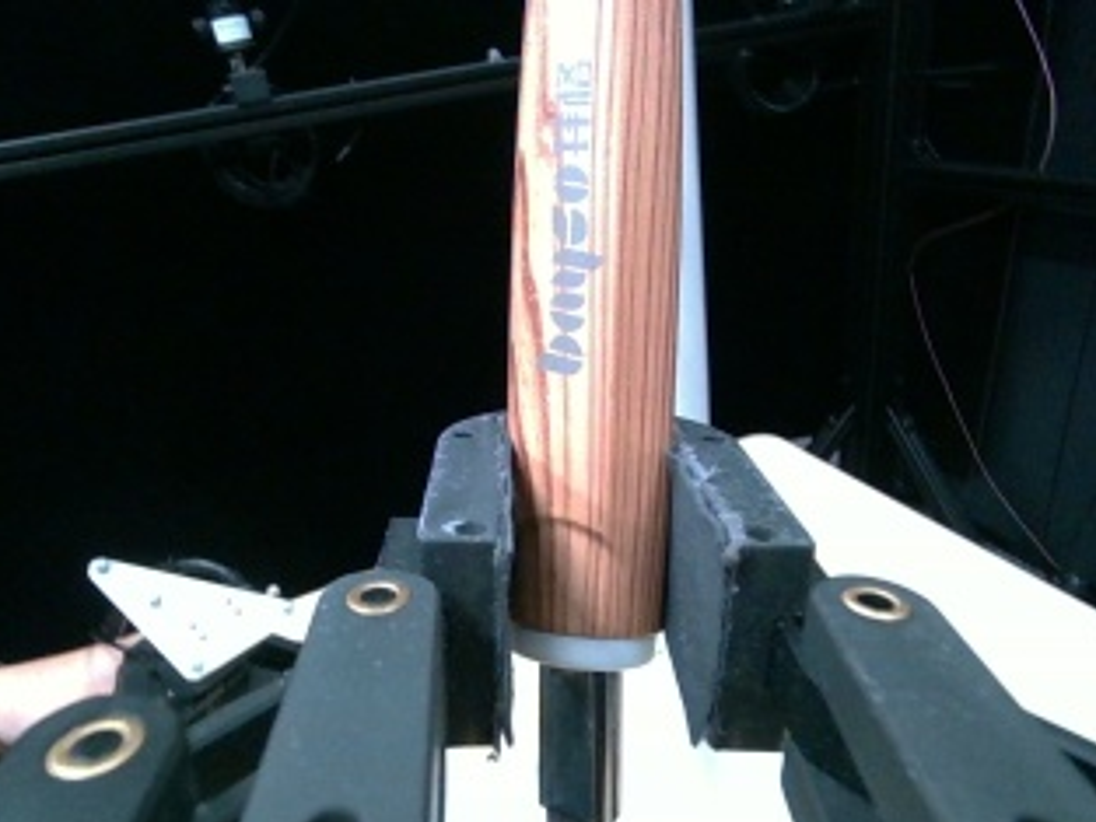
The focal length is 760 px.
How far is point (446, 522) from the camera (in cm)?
7.6
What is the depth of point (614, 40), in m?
0.086
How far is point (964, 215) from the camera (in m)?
1.324
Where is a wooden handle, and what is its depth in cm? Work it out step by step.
Pixel: (593, 313)
Endpoints: (511, 316), (675, 321)
Span in the image = sqrt((675 - 511)^2 + (321 - 316)^2) = 164 px
Actual span ≈ 2.0 cm
Distance from the camera = focal length * actual span / span in the image = 760 * 2.0 / 164 = 9.3 cm
